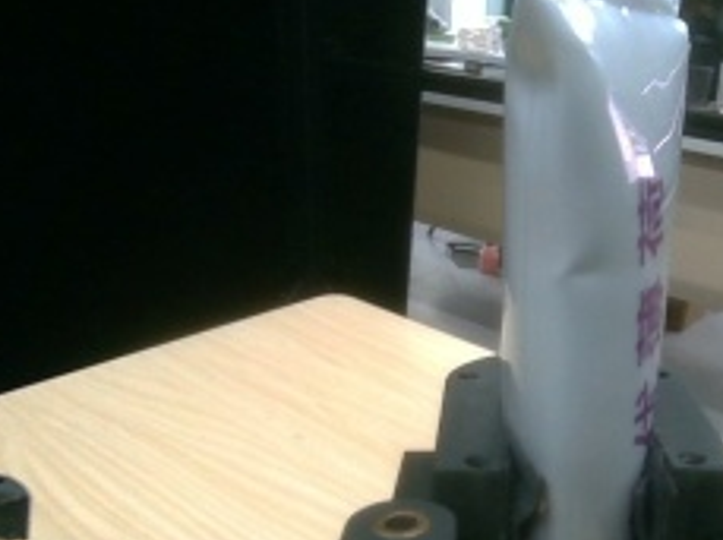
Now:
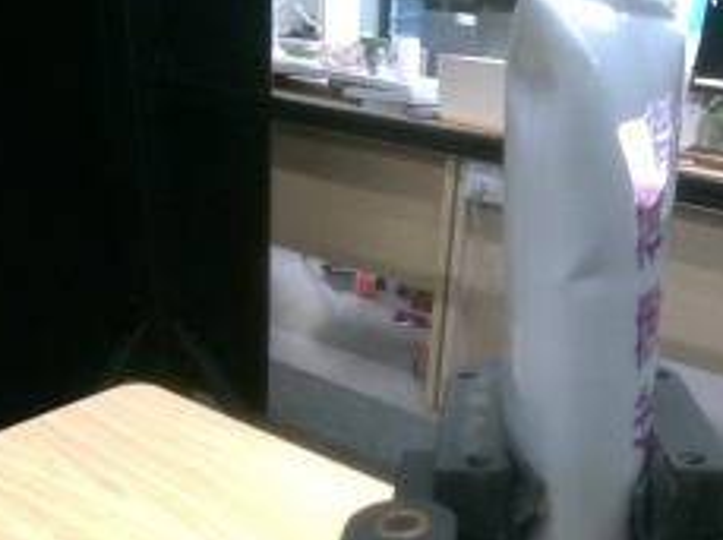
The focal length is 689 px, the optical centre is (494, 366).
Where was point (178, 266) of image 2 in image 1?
[332, 230]
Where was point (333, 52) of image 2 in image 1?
[471, 35]
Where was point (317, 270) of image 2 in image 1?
[442, 248]
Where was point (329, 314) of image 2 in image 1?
[453, 288]
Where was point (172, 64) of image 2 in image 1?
[336, 46]
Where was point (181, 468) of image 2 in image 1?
[382, 357]
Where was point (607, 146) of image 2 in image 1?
moved
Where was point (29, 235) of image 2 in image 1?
[214, 198]
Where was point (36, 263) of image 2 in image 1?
[218, 223]
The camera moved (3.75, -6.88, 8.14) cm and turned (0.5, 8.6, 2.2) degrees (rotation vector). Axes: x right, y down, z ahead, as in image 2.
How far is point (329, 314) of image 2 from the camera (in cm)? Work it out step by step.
Same point in image 1: (453, 288)
Lens distortion: small
Without the rotation = (453, 288) rotated by (-0.5, -8.6, -2.2) degrees = (345, 296)
Shift in y = 296 - 314 = -18 px
Pixels from centre = 296 - 366 = -70 px
Depth = (focal length · move down - pixels from centre · move ahead) / shift = (689 · (-6.88) - (-70) · 8.14) / (-18) = (-4740.32 - (-569.8)) / (-18) = -4170.52 / (-18) = 231.7 cm
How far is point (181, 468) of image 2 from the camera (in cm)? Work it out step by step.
Same point in image 1: (382, 357)
Lens distortion: small
Without the rotation = (382, 357) rotated by (-0.5, -8.6, -2.2) degrees = (272, 369)
Shift in y = 369 - 468 = -99 px
Pixels from centre = 369 - 366 = 3 px
Depth = (focal length · move down - pixels from centre · move ahead) / shift = (689 · (-6.88) - 3 · 8.14) / (-99) = (-4740.32 - 24.42) / (-99) = -4764.74 / (-99) = 48.1 cm
